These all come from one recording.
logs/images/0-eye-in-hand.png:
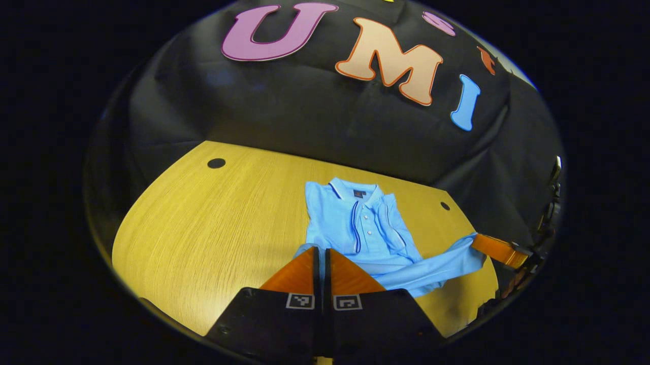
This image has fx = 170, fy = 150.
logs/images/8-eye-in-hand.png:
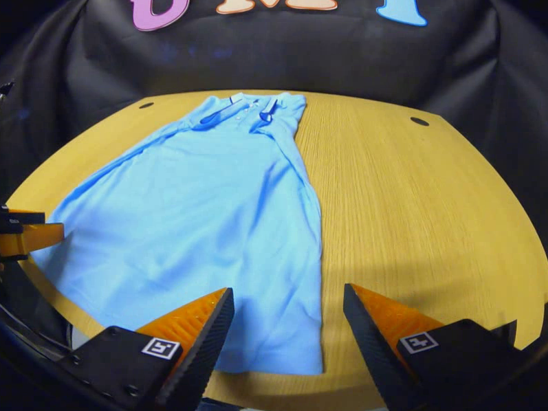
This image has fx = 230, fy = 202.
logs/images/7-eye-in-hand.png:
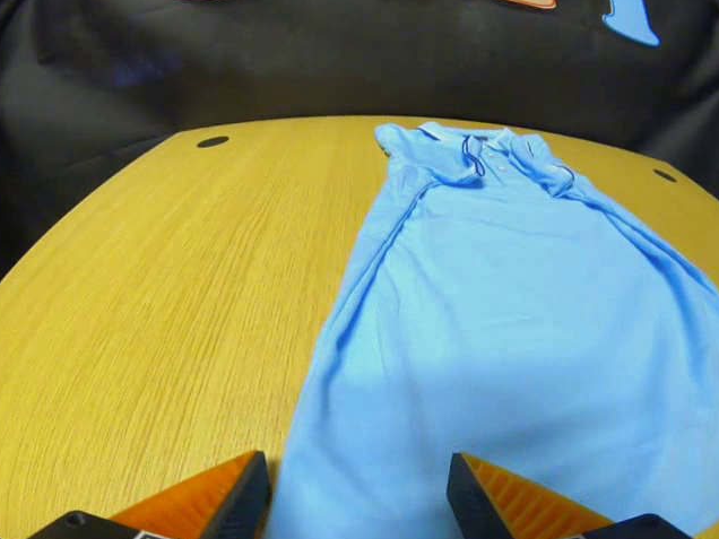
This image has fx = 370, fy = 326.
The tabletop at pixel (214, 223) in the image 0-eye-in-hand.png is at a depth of 23.9 centimetres.
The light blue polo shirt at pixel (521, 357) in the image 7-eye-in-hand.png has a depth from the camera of 17.7 centimetres.
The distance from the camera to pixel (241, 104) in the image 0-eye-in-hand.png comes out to 36.7 centimetres.
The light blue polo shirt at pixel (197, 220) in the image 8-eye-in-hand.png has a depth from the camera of 22.3 centimetres.
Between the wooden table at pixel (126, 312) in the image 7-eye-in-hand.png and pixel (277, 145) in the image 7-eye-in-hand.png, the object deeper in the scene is pixel (277, 145) in the image 7-eye-in-hand.png.
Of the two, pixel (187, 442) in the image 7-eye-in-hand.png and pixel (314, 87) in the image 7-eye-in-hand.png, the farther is pixel (314, 87) in the image 7-eye-in-hand.png.
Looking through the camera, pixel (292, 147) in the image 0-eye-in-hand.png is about 48.9 centimetres away.
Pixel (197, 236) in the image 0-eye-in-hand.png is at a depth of 20.4 centimetres.
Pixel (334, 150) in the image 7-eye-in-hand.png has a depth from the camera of 44.6 centimetres.
